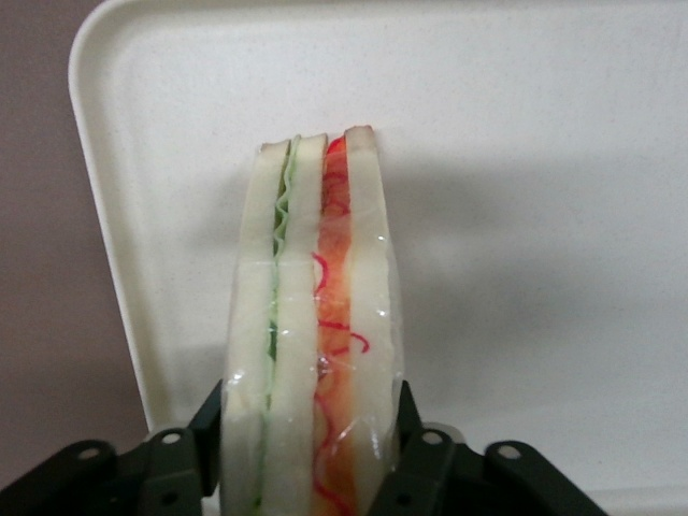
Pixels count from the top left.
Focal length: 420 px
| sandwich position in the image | (313, 344) |
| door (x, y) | not found |
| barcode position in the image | not in this picture |
